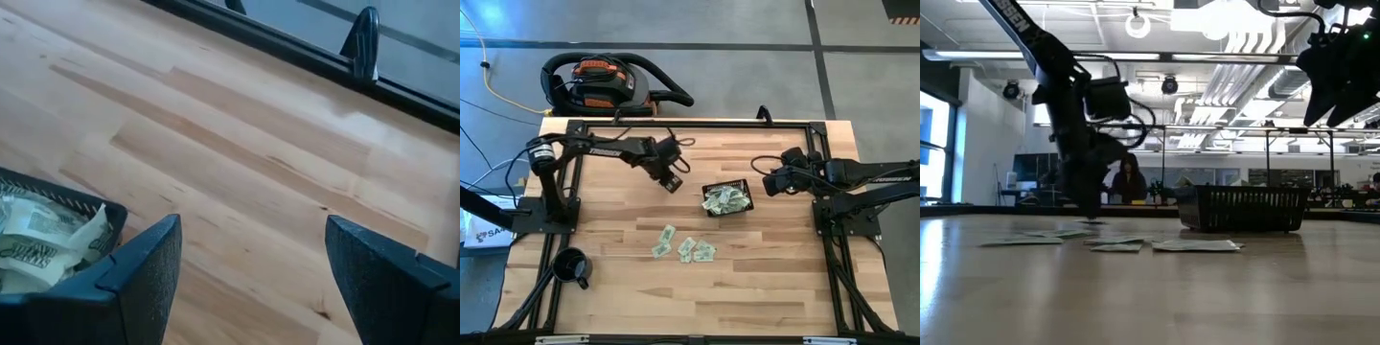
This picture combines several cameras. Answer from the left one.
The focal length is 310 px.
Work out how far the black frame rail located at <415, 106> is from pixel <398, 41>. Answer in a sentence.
The estimated distance from pixel <398, 41> to the black frame rail located at <415, 106> is 1.611 m.
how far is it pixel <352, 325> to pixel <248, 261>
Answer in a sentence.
The Euclidean distance from pixel <352, 325> to pixel <248, 261> measures 0.094 m.
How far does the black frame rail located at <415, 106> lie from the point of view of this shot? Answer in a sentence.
Seen from the camera, the black frame rail located at <415, 106> lies at a depth of 0.324 m.
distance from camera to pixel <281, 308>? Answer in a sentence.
Along the camera's viewing axis, pixel <281, 308> is 0.247 m out.
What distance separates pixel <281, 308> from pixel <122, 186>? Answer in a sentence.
From pixel <281, 308> to pixel <122, 186> it is 0.173 m.
